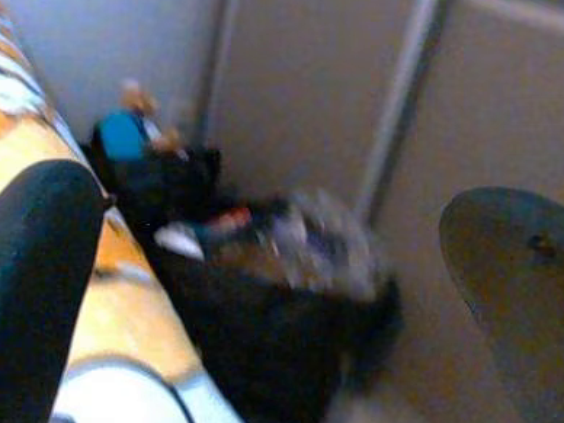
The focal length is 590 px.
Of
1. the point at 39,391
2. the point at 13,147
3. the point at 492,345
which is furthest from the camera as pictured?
the point at 13,147

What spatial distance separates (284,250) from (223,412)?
0.727 m

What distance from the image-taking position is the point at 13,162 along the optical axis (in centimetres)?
53.3

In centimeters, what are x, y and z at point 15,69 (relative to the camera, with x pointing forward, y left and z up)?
(79.7, 37.6, 20.0)

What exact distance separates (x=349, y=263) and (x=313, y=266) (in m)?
0.071

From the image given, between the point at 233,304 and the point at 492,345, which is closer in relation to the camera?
the point at 492,345

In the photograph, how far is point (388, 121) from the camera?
112.9 centimetres

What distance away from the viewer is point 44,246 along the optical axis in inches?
2.98

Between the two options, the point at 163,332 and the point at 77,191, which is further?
the point at 163,332

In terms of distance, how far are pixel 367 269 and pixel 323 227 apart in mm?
120

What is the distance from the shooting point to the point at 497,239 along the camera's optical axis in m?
0.092

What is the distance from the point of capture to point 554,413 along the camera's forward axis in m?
0.083

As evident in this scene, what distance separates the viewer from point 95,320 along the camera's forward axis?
1.343 ft

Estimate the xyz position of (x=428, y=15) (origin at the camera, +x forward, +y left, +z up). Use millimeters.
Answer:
(1033, -254, 342)

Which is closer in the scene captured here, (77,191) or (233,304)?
(77,191)

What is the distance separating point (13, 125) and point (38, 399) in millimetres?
594

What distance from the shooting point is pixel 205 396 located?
0.432 metres

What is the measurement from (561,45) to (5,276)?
3.110 feet

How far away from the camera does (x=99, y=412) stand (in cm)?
36.2

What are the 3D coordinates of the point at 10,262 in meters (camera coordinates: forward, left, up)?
(0.068, 0.032, -0.006)

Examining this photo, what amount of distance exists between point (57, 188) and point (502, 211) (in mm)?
66

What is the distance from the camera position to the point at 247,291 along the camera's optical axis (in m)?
1.029

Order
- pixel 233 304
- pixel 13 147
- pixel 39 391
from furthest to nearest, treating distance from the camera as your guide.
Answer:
pixel 233 304
pixel 13 147
pixel 39 391
